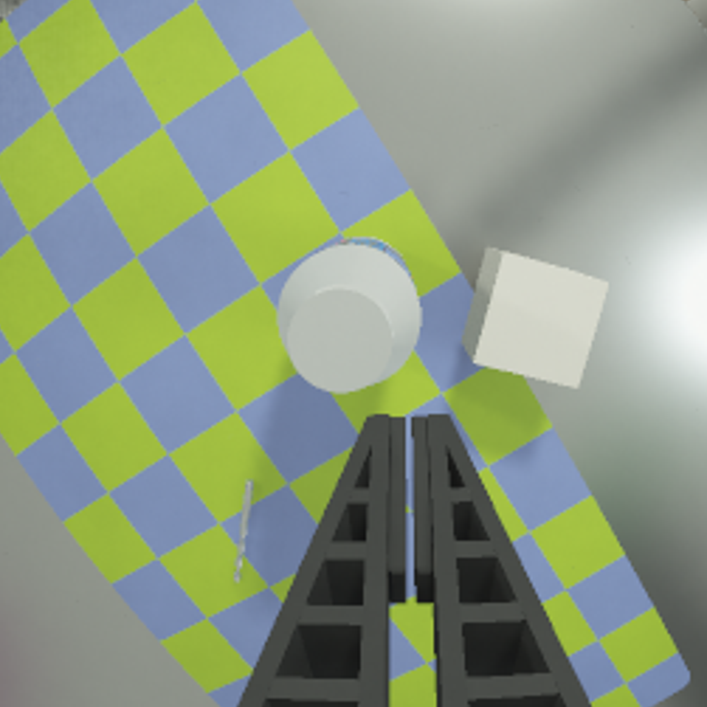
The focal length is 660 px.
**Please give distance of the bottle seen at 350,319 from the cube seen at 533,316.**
The direct distance between the bottle seen at 350,319 and the cube seen at 533,316 works out to 11.5 centimetres.

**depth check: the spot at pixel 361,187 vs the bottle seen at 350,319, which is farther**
Measured from the camera, the farther of the spot at pixel 361,187 and the bottle seen at 350,319 is the spot at pixel 361,187.

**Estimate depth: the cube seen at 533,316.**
Seen from the camera, the cube seen at 533,316 lies at a depth of 27.0 centimetres.

